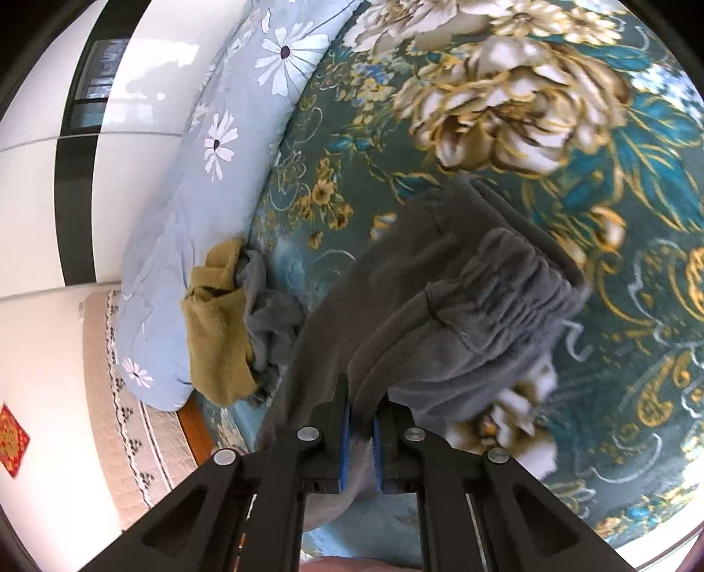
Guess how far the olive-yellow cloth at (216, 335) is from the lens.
Its depth is about 17.3 inches.
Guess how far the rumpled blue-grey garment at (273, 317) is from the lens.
Its depth is about 14.4 inches.
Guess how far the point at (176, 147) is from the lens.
Its depth is about 42.7 inches.
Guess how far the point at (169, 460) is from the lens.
Its depth is about 33.2 inches.
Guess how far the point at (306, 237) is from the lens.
Its depth is about 15.0 inches.
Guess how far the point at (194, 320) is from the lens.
Its depth is about 17.5 inches.
